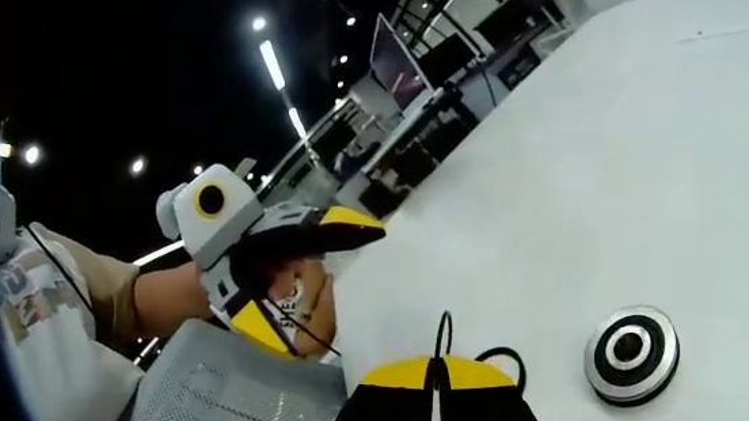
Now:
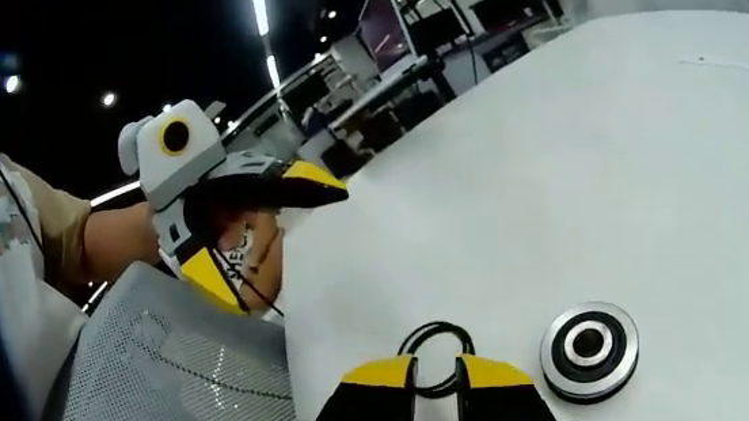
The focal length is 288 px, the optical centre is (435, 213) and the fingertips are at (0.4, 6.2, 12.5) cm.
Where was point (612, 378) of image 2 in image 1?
[653, 379]
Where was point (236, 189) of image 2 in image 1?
[278, 241]
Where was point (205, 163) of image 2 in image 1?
[244, 220]
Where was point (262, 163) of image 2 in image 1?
[299, 214]
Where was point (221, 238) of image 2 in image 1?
[270, 289]
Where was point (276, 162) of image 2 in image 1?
[312, 210]
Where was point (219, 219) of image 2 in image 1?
[266, 271]
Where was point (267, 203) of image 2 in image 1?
[311, 250]
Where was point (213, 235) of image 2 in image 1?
[262, 287]
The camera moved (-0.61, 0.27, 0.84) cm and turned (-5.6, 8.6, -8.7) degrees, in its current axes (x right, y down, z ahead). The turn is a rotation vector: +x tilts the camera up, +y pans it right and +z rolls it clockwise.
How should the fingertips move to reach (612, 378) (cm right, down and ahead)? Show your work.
In image 1: (653, 379)
Lens distortion: too large to triangulate
Estimated depth ≈ 7.8 cm
Right of the camera ≈ 6.5 cm
Down from the camera ≈ 6.1 cm
Offset = (right, down, depth) − fingertips = (6.5, 6.1, 7.8) − (0.4, 6.2, 12.5) = (6.1, -0.1, -4.7) cm
Between the fingers? no
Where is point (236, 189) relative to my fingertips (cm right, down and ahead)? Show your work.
In image 1: (278, 241)
Lens distortion: too large to triangulate
Estimated depth ≈ 17.3 cm
Right of the camera ≈ -14.5 cm
Down from the camera ≈ -1.8 cm
Offset = (right, down, depth) − fingertips = (-14.5, -1.8, 17.3) − (0.4, 6.2, 12.5) = (-14.9, -8.0, 4.8) cm
Between the fingers? no
